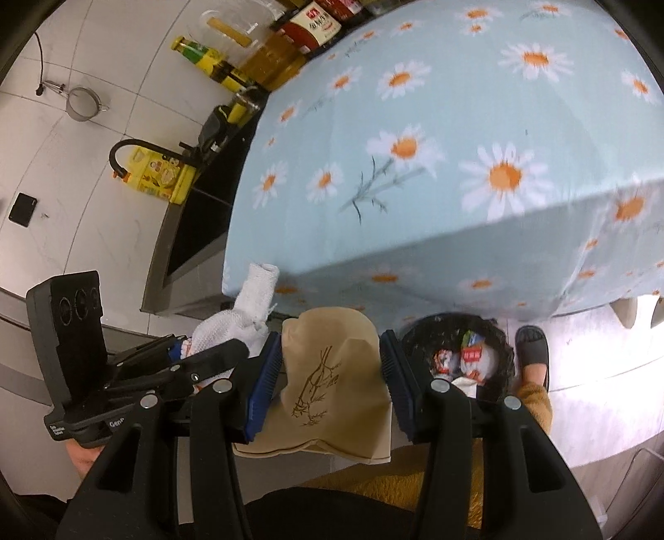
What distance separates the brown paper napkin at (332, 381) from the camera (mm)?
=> 99
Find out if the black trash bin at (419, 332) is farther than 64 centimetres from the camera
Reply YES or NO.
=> NO.
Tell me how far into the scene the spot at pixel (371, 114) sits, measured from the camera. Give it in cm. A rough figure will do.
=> 19
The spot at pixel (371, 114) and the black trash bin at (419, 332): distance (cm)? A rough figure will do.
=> 41
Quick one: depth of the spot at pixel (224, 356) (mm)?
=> 150
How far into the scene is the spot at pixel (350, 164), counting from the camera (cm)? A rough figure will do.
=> 19
